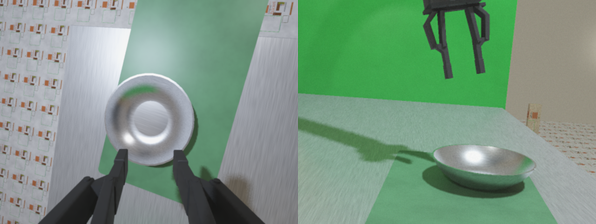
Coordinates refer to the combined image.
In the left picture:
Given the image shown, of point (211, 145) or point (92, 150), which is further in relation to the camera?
point (92, 150)

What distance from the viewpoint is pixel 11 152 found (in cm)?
130.2

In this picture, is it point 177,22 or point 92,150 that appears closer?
point 177,22

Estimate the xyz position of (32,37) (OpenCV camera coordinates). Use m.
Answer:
(-0.909, -0.575, 1.239)

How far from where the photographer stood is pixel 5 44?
1296 millimetres

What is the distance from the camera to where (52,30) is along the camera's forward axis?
119.9 centimetres

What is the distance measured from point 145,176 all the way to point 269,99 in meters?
0.29

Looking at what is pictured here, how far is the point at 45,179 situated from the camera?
1237mm

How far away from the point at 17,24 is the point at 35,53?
29.7 cm

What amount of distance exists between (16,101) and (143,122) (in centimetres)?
142.3

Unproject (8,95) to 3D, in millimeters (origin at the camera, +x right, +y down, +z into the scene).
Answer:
(-1148, -131, 1299)

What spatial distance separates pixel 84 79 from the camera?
372 millimetres

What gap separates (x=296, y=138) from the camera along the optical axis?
0.28 m

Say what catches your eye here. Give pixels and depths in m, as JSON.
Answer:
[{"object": "bowl", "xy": [149, 118], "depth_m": 0.334}]

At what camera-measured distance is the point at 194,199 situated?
90 mm

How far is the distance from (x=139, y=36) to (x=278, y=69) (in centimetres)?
27.6

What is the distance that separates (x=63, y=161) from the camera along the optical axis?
38.8 centimetres

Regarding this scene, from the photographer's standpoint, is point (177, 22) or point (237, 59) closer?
point (237, 59)
